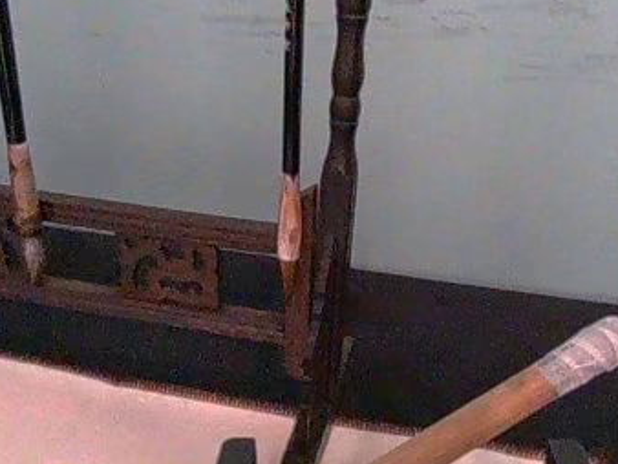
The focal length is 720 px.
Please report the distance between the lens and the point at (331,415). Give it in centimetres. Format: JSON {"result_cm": 34.9}
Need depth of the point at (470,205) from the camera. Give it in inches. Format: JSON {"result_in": 18.1}
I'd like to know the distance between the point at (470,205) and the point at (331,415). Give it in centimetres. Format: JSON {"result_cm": 18.1}
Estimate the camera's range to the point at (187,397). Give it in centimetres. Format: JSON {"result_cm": 37.1}
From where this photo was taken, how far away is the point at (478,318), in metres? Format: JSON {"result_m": 0.442}
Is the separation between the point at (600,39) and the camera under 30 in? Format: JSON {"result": true}
